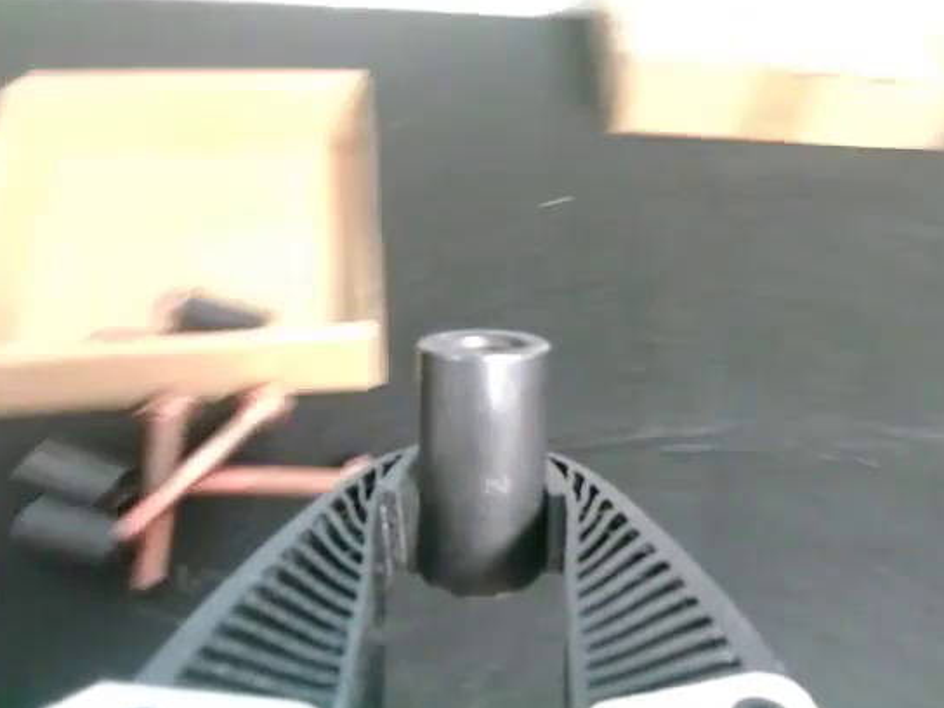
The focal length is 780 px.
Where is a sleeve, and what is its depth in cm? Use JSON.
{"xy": [485, 396], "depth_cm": 11.6}
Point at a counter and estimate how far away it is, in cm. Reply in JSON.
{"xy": [819, 321], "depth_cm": 37.8}
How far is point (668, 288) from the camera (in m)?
0.382
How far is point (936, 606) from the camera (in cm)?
29.8
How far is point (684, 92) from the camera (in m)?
0.411
